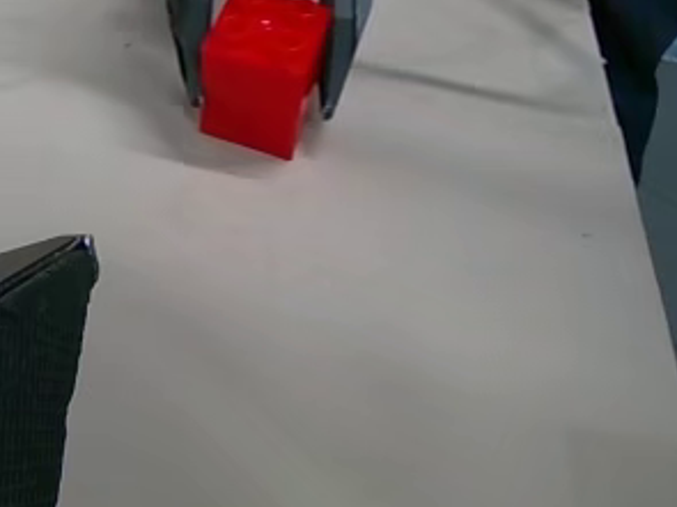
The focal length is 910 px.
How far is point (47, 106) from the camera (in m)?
0.290
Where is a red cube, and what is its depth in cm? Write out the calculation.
Location: (267, 42)
Edges: (202, 51), (312, 83)
Size in pixels = sqrt((312 - 202)^2 + (83 - 51)^2) = 115 px
True size ≈ 3.3 cm
Depth = focal length * true size / size in pixels = 910 * 3.3 / 115 = 26.1 cm
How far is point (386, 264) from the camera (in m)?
0.254
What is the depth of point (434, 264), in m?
0.256
